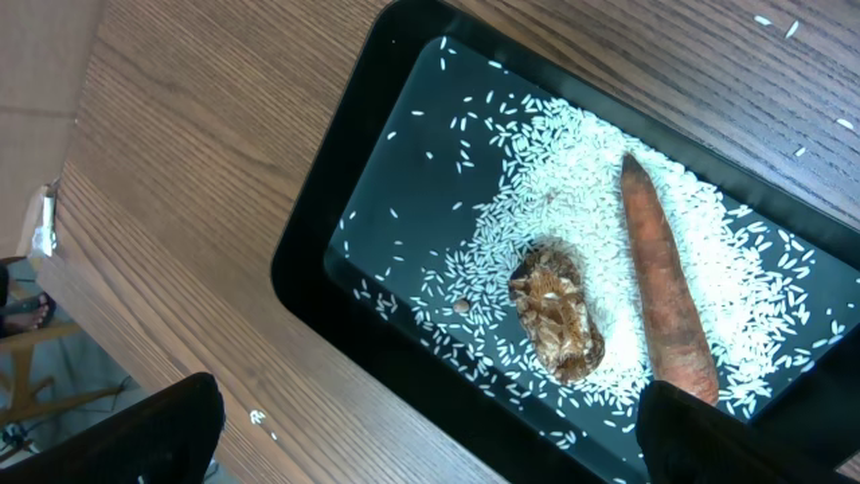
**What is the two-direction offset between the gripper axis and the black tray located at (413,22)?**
left: 9 millimeters and up: 76 millimeters

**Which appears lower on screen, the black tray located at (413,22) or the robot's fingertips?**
the robot's fingertips

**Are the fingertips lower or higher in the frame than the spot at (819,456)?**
higher

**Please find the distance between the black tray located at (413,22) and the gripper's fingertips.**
190 millimeters

